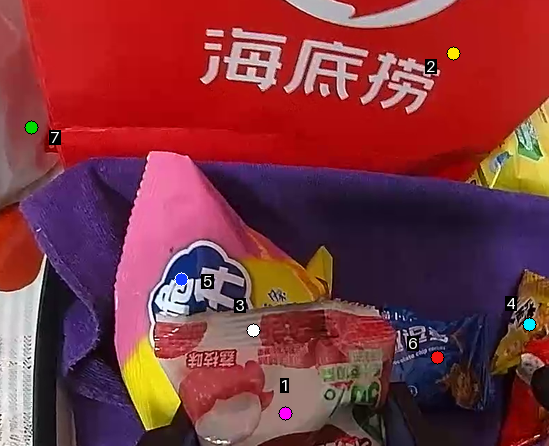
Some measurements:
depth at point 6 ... 17.8 centimeters
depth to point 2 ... 15.3 centimeters
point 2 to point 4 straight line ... 13.5 centimeters
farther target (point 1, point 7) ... Point 7
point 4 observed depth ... 18.4 centimeters
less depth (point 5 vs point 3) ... Point 3
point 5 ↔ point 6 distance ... 12.4 centimeters
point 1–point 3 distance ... 2.0 centimeters
